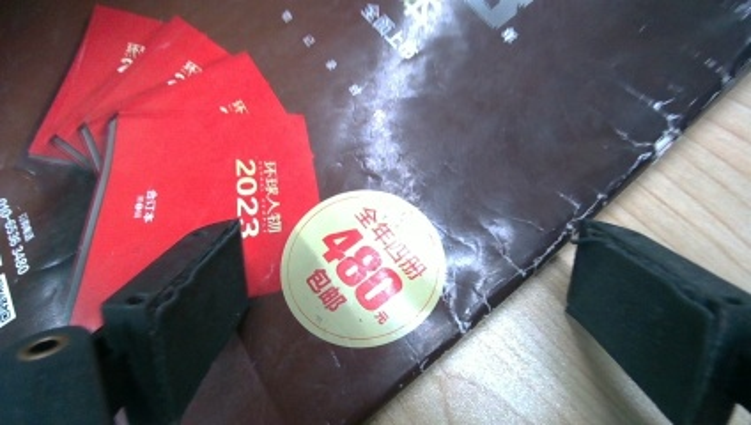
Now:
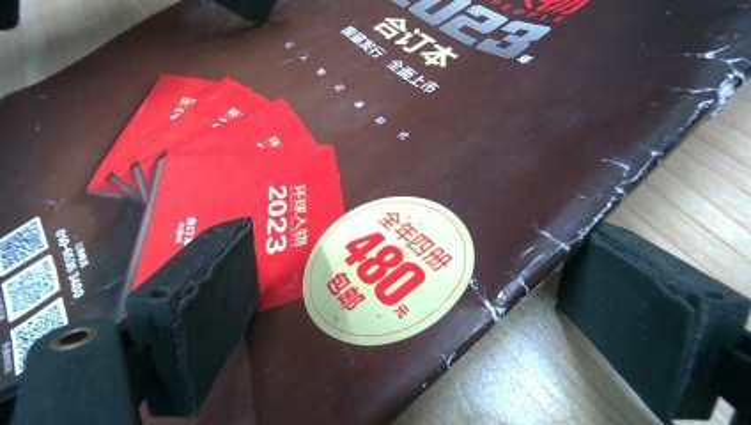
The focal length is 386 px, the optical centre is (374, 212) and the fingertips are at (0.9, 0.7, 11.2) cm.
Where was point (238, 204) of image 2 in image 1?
[203, 179]
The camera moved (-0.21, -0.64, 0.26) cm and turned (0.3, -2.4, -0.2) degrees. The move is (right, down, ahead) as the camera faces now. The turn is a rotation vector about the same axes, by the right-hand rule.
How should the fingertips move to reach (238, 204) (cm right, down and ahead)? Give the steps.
Match in image 1: (203, 179)
Lens distortion: small
With the camera's turn undone = (203, 179) rotated by (-0.3, 2.4, 0.2) degrees = (222, 181)
Shift in y = 181 - 204 = -23 px
Pixels from centre = 181 - 212 = -31 px
Depth = (focal length · move down - pixels from centre · move ahead) / shift = (386 · (-0.64) - (-31) · 0.26) / (-23) = (-247.04 - (-8.06)) / (-23) = -238.98 / (-23) = 10.4 cm
Right of the camera = (x - centre x) · depth / focal length = (238 - 374) · 10.4 / 386 = -3.7 cm
Down from the camera = (y - centre y) · depth / focal length = (204 - 212) · 10.4 / 386 = -0.2 cm
From the fingertips = (right, down, depth) - fingertips = (-3.7, -0.2, 10.4) - (0.9, 0.7, 11.2) = (-4.6, -0.9, -0.8) cm
Between the fingers? maybe
